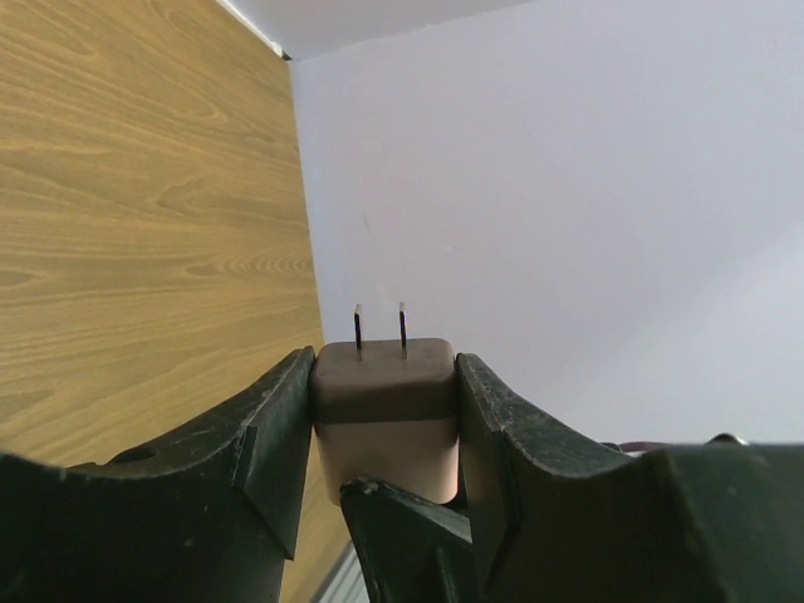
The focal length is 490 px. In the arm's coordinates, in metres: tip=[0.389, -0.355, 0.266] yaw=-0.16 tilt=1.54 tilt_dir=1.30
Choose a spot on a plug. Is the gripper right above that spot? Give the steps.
Plug: pixel (383, 402)
Where the gripper would land: (386, 362)
Error right in the image ≈ -0.011 m
Error up in the image ≈ -0.018 m
Image right, in the arm's axes = (cos(yaw), sin(yaw)) = (cos(-0.16), sin(-0.16)) = (0.987, -0.159)
Image up, in the arm's axes = (-sin(yaw), cos(yaw)) = (0.159, 0.987)
Move = error right * image right + error up * image up = -0.011 * (0.987, -0.159) + (-0.018) * (0.159, 0.987) = (-0.014, -0.016) m
New position = tip + move = (0.389, -0.355) + (-0.014, -0.016) = (0.375, -0.371) m
Distance to move = sqrt((-0.014)^2 + (-0.016)^2) = 0.021 m
Lined up (within 0.02 m)? 0.021 >= 0.02, so no
